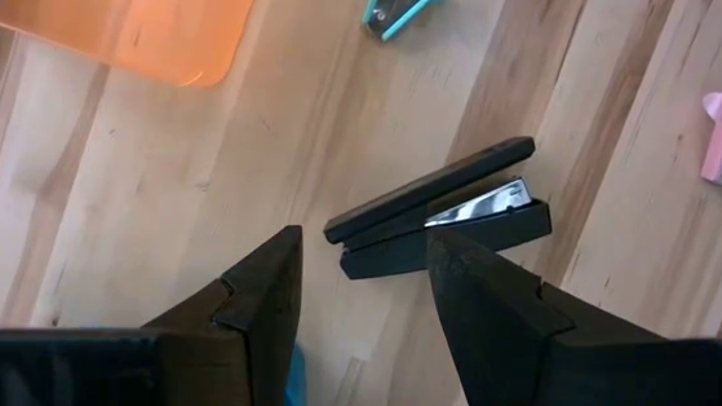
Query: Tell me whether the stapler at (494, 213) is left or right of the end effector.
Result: right
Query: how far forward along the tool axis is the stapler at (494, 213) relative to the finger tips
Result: around 11.1 cm
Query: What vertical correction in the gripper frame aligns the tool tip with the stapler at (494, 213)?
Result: down by 3.9 cm
